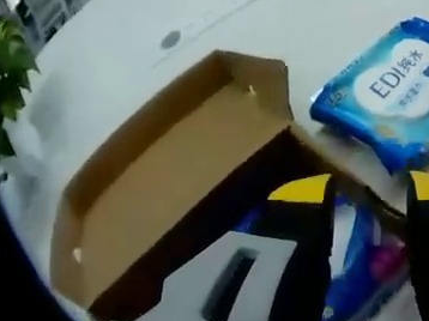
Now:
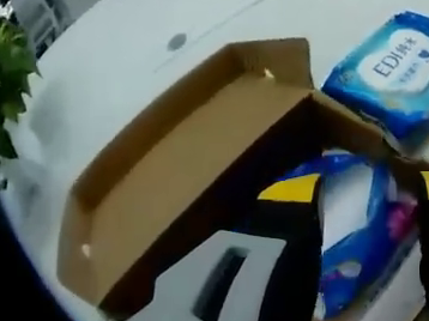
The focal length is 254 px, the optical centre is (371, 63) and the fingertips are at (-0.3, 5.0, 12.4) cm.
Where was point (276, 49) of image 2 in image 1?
[256, 68]
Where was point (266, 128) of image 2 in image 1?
[245, 159]
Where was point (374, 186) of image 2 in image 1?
[355, 230]
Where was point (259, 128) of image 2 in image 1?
[239, 157]
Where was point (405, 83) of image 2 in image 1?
[405, 106]
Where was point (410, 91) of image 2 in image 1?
[410, 117]
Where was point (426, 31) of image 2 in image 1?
out of view
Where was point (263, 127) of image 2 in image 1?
[242, 156]
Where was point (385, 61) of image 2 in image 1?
[384, 79]
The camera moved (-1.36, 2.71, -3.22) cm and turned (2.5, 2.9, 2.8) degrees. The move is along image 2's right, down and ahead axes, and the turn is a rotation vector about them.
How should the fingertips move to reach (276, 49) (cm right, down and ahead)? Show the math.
In image 1: (256, 68)
Lens distortion: large, but it has little effect on this depth
With the camera's turn undone = (256, 68) rotated by (-2.5, -2.9, -2.8) degrees = (241, 85)
Shift in y = 85 - 49 = 36 px
Pixels from centre = 85 - 63 = 22 px
Depth = (focal length · move down - pixels from centre · move ahead) / shift = (254 · 2.71 - 22 · (-3.22)) / 36 = (688.34 - (-70.84)) / 36 = 759.18 / 36 = 21.1 cm
Right of the camera ≈ -8.3 cm
Down from the camera ≈ -1.2 cm
Offset = (right, down, depth) - fingertips = (-8.3, -1.2, 21.1) - (-0.3, 5.0, 12.4) = (-8.0, -6.2, 8.7) cm
Between the fingers? no
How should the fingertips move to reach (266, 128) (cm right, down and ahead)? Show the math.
In image 1: (245, 159)
Lens distortion: too large to triangulate
Depth ≈ 15.5 cm
Right of the camera ≈ -7.0 cm
Down from the camera ≈ 4.3 cm
Offset = (right, down, depth) - fingertips = (-7.0, 4.3, 15.5) - (-0.3, 5.0, 12.4) = (-6.7, -0.7, 3.1) cm
Between the fingers? no
